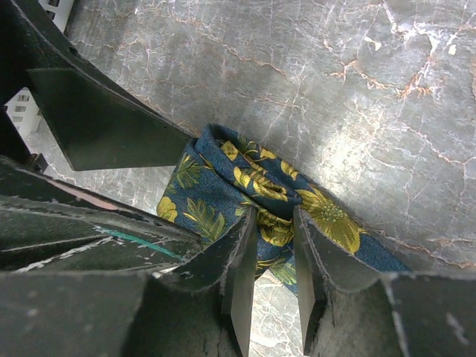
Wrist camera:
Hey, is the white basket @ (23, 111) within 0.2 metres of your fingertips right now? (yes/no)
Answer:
No
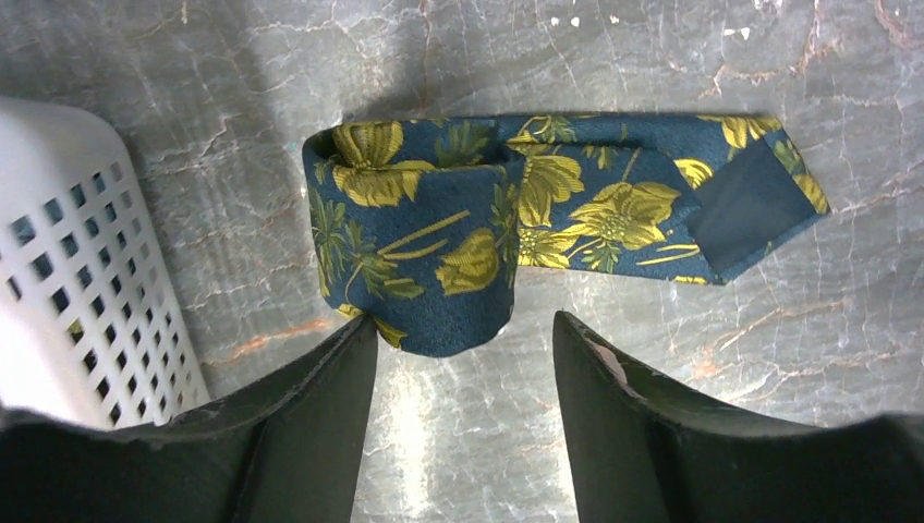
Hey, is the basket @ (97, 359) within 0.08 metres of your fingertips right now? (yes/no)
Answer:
No
